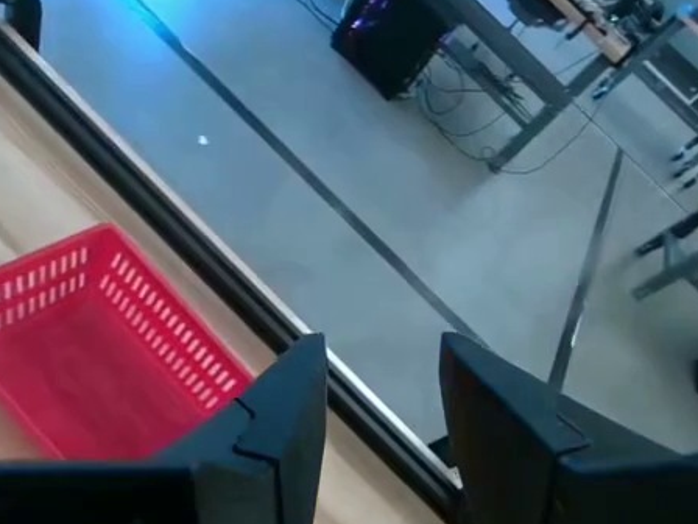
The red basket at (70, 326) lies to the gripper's left.
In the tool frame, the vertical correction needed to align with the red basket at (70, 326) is 9.9 centimeters down.
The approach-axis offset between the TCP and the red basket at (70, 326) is 20.6 centimeters.
